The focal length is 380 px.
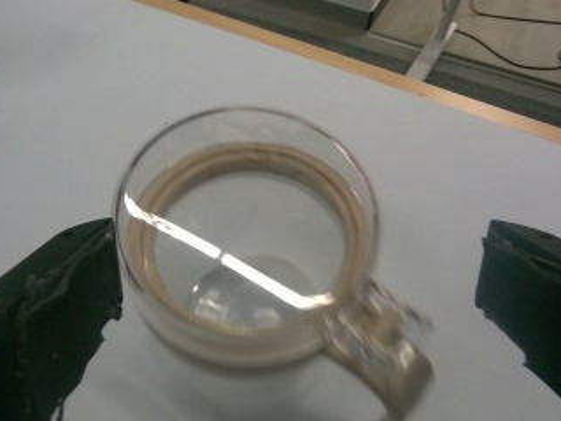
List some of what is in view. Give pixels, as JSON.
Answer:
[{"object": "glass mug", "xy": [244, 237]}, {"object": "tan ring", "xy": [244, 176]}]

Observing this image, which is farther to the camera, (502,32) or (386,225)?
(502,32)

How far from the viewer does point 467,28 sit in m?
1.63

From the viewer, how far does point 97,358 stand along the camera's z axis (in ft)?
0.60

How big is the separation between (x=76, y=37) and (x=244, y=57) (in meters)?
0.16

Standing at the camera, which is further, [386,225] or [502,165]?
[502,165]

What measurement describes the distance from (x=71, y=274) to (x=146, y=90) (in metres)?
0.27

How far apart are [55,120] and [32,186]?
63mm

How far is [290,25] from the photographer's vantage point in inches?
61.33

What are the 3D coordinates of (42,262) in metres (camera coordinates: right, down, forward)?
(-0.044, 0.009, 0.068)

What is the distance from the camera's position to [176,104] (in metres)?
0.29

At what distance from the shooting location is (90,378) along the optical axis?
0.581ft

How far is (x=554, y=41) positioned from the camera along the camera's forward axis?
160.4 centimetres

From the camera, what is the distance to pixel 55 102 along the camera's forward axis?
286 mm

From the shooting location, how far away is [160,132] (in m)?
0.27

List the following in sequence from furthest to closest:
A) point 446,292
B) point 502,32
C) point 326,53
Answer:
point 502,32
point 326,53
point 446,292

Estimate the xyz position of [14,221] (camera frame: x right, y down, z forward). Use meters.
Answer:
(-0.162, 0.007, 0.224)

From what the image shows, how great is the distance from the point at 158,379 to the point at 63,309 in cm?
13.1
